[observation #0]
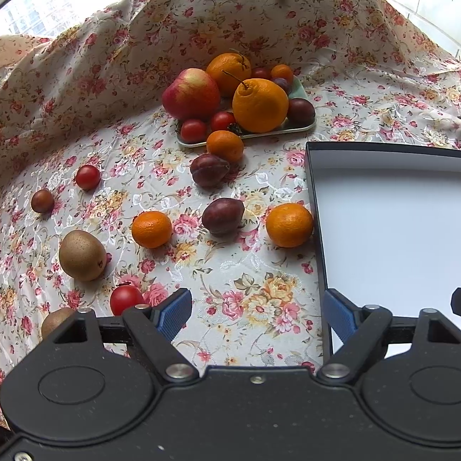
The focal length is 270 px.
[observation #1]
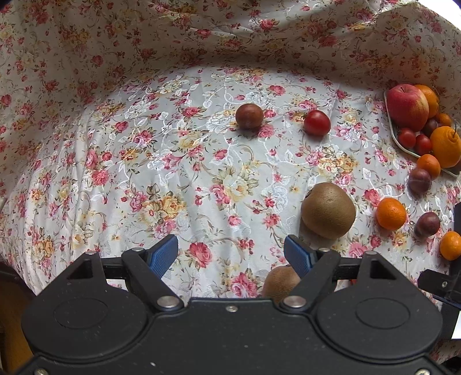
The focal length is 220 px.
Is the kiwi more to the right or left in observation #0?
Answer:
Left.
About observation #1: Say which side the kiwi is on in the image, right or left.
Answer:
Right.
